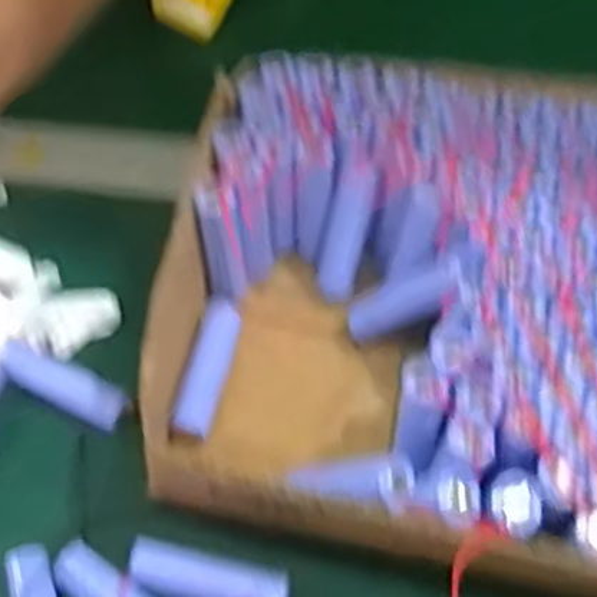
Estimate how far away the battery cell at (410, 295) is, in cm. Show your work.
Endpoints: (347, 328), (460, 276)
Physical size: about 5.5 cm
Size in the image = sqrt((460 - 347)^2 + (328 - 276)^2) = 124 px
Focal length: about 940 px
Depth = focal length * physical size / size in the image = 940 * 5.5 / 124 = 41.7 cm
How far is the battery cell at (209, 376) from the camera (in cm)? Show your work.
Endpoints: (230, 299), (185, 435)
Physical size: about 6.5 cm
Size in the image = sqrt((230 - 185)^2 + (435 - 299)^2) = 143 px
Depth = focal length * physical size / size in the image = 940 * 6.5 / 143 = 42.7 cm
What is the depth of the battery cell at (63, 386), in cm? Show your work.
Endpoints: (3, 351), (121, 415)
Physical size: about 6.3 cm
Size in the image = sqrt((121 - 3)^2 + (415 - 351)^2) = 134 px
Depth = focal length * physical size / size in the image = 940 * 6.3 / 134 = 44.2 cm
